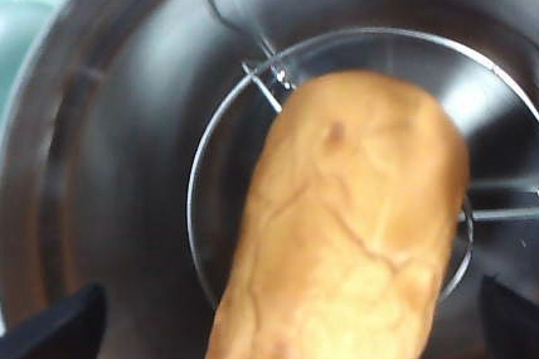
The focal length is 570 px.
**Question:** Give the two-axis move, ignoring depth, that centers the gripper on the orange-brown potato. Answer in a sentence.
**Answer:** Move the gripper 0.007 m right and 0.015 m up.

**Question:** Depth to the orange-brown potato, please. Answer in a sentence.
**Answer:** It's about 0.110 m away.

